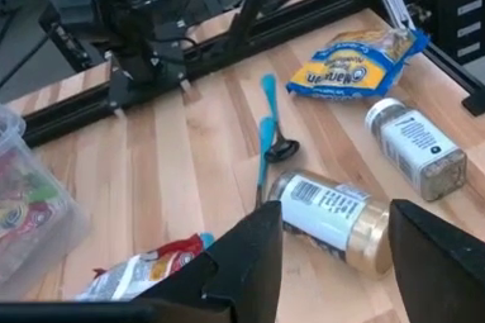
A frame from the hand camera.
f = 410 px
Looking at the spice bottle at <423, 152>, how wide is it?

Approx. 51 mm.

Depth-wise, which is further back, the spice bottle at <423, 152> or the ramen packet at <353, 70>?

The ramen packet.

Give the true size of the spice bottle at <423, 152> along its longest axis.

Approx. 114 mm.

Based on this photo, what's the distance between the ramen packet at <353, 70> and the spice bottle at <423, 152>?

Approx. 151 mm.

